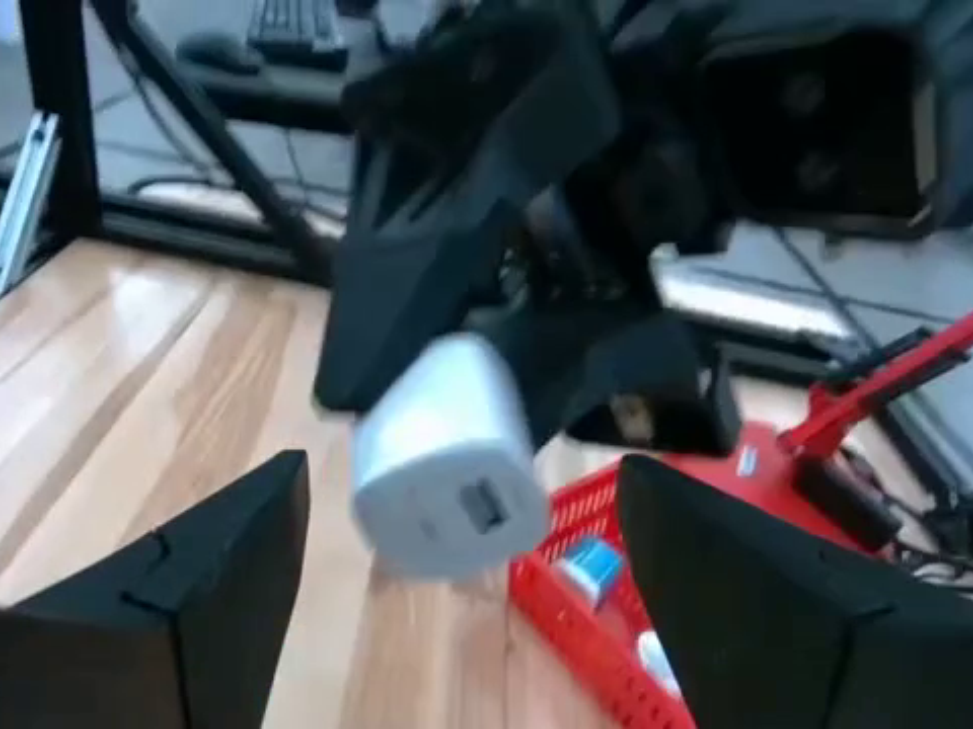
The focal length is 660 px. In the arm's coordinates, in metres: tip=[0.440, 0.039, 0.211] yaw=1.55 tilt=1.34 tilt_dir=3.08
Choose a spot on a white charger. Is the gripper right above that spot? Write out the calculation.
White charger: pixel (444, 470)
Spot straight below the gripper: (467, 479)
Offset right in the image ≈ -0.007 m
Offset up in the image ≈ -0.008 m
Image right, in the arm's axes = (cos(yaw), sin(yaw)) = (cos(1.55), sin(1.55)) = (0.021, 1.000)
Image up, in the arm's axes = (-sin(yaw), cos(yaw)) = (-1.000, 0.021)
Move = offset right × image right + offset up × image up = -0.007 × (0.021, 1.000) + (-0.008) × (-1.000, 0.021) = (0.008, -0.007) m
New position = tip + move = (0.440, 0.039) + (0.008, -0.007) = (0.448, 0.032) m
Length of the move = √(0.008² + (-0.007)²) = 0.011 m
Lined up (within 0.02 m)? 0.011 < 0.02, so yes
